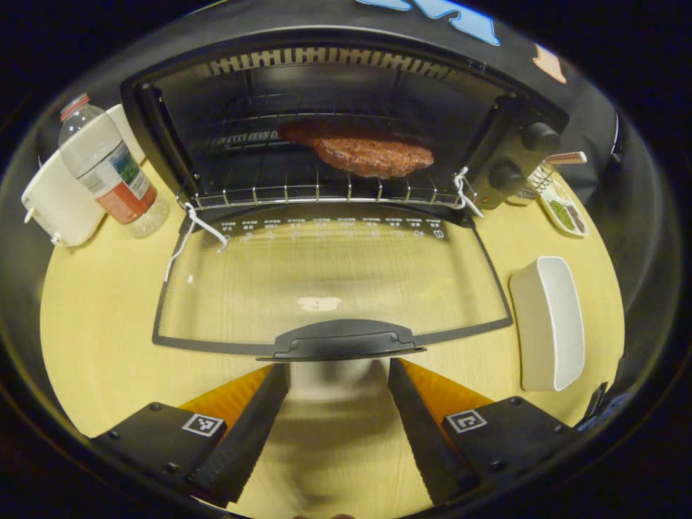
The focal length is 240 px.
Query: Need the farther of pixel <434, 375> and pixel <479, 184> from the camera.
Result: pixel <479, 184>
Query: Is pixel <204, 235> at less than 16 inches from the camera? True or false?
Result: true
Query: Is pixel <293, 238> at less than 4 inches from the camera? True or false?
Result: false
